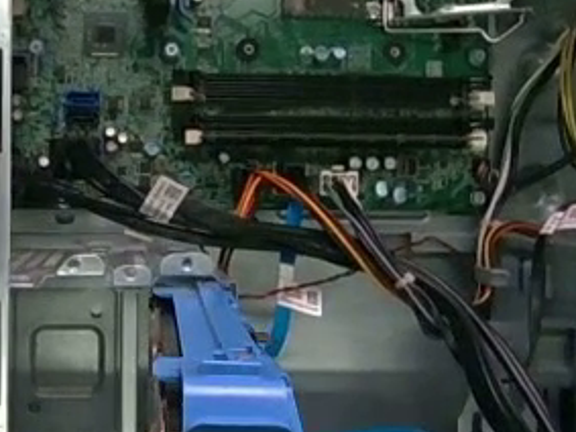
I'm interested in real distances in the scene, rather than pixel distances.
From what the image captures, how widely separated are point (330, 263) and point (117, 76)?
0.137 meters

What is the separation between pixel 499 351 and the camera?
354 mm

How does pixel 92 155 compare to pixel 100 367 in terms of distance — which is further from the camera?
pixel 100 367

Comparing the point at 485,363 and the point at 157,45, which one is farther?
the point at 157,45

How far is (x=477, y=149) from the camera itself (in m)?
0.430

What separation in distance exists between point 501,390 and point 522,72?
186 millimetres

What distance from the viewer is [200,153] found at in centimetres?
39.9

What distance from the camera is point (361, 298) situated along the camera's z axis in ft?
1.440

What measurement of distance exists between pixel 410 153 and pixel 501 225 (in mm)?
56

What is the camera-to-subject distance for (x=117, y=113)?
39.0 centimetres

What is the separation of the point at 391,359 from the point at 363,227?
0.343 ft

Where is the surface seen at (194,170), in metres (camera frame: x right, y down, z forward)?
(-0.047, -0.023, 0.399)

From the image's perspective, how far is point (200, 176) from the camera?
0.400 meters

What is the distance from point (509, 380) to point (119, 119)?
8.30 inches

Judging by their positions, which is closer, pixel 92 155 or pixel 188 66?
pixel 92 155

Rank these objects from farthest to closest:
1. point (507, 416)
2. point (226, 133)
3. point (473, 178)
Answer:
point (473, 178) → point (226, 133) → point (507, 416)

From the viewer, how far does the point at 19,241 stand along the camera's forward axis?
38.9cm

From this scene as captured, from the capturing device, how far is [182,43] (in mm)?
397

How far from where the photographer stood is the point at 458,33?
0.426 metres

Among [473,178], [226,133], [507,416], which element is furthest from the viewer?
[473,178]

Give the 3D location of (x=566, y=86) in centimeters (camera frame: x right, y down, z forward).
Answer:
(13.5, -6.4, 41.5)

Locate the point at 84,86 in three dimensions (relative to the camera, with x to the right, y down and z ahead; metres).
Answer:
(-0.100, -0.064, 0.386)

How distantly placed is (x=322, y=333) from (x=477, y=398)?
4.63 inches
